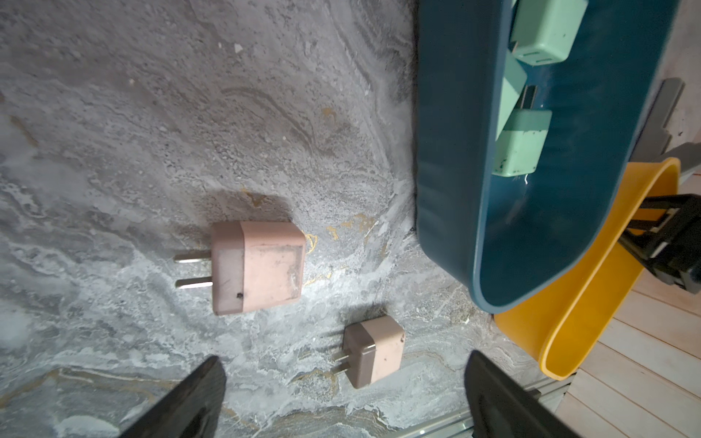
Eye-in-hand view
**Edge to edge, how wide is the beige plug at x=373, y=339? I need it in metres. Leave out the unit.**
0.06

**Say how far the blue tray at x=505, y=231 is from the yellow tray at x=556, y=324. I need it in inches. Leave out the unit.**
4

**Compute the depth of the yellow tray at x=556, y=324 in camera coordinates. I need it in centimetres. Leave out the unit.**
23

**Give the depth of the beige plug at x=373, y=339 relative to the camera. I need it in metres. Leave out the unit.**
0.18

